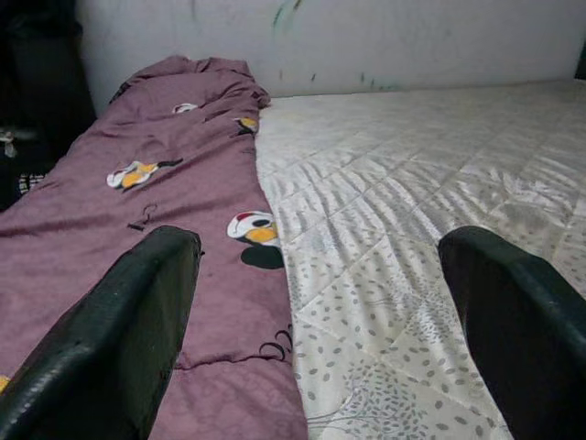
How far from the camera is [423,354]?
13.11 inches

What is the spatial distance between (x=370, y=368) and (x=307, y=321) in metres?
0.079

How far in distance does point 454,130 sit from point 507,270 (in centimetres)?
93.4

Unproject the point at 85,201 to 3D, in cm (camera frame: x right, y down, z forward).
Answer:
(-33.8, -2.2, 60.9)

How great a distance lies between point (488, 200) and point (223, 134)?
0.556 m

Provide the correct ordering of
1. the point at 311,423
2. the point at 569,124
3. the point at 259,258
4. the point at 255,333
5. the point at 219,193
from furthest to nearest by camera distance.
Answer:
the point at 569,124 → the point at 219,193 → the point at 259,258 → the point at 255,333 → the point at 311,423

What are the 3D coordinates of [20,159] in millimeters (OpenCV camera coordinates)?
(-737, -150, 1014)

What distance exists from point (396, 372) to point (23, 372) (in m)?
0.314

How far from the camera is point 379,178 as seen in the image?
0.677m

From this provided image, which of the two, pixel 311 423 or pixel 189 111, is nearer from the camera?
pixel 311 423

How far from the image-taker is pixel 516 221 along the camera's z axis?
52.7 centimetres

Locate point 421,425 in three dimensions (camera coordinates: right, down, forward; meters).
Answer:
(0.095, 0.156, 0.276)

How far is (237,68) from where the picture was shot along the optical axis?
1245 mm

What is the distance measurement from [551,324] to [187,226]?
1.579 ft

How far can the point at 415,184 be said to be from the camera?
0.648 meters

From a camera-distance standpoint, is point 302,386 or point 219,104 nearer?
point 302,386

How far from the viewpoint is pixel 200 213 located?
0.537 m

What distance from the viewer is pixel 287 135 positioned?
935 mm

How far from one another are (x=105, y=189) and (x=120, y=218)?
0.157 metres

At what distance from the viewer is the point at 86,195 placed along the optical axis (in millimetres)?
627

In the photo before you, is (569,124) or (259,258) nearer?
(259,258)

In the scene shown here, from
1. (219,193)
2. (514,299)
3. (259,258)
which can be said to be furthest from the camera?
(219,193)

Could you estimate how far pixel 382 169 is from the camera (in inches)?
28.15
